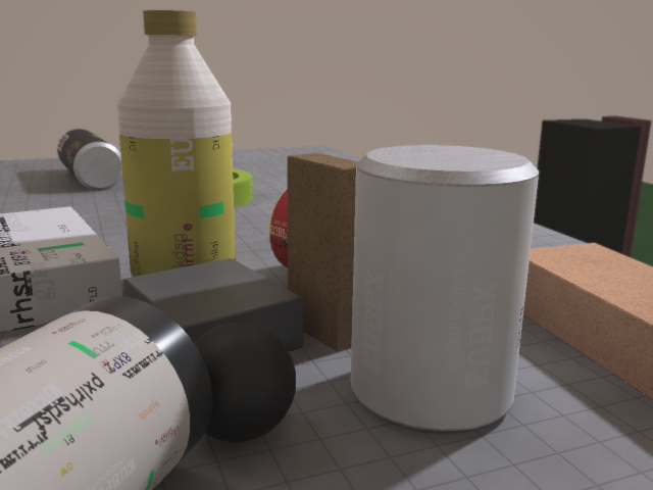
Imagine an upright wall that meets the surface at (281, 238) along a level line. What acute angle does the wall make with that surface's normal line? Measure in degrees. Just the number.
88

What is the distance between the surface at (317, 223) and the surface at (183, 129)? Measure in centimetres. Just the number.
9.9

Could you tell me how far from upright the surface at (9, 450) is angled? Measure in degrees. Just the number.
47

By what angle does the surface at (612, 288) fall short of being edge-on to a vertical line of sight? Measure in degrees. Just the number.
90

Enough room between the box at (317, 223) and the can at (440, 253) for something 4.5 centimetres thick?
No

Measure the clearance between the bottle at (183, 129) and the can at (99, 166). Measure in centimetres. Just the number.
29.3

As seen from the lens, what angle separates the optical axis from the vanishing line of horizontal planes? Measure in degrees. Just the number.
17

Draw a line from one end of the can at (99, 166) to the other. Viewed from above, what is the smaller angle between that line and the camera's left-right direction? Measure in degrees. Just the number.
61

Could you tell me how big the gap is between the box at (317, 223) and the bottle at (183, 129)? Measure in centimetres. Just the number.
5.7

